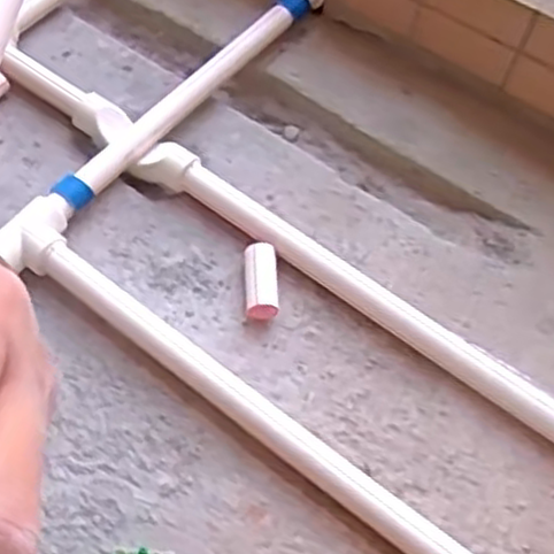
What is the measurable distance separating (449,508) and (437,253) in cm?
21.4

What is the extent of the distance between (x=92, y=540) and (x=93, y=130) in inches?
13.81

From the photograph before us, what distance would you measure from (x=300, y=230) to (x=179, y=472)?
0.228m

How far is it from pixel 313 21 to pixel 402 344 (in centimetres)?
36.1

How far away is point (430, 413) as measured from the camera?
0.627 m

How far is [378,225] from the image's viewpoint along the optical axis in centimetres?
71.8

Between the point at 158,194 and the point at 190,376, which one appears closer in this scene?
the point at 190,376

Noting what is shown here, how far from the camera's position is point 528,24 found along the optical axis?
711mm

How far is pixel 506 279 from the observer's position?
70.0cm

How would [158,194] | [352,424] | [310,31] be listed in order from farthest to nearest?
[310,31]
[158,194]
[352,424]

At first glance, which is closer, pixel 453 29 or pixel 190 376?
pixel 190 376

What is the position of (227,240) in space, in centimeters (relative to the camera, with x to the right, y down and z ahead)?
(-4.2, -3.1, 68.1)

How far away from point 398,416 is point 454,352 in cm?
6.4

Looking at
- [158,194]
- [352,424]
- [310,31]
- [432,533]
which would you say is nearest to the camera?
[432,533]

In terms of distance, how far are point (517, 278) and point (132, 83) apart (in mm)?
392

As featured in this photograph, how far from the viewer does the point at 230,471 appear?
58.7cm

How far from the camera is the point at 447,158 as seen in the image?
768mm

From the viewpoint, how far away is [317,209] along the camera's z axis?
71.2cm

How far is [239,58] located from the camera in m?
0.784

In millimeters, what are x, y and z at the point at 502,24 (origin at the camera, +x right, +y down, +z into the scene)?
(197, -222, 723)

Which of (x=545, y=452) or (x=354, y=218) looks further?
(x=354, y=218)

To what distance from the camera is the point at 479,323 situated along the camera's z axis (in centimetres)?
67.8

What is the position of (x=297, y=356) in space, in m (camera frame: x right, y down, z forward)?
(0.014, 0.061, 0.642)
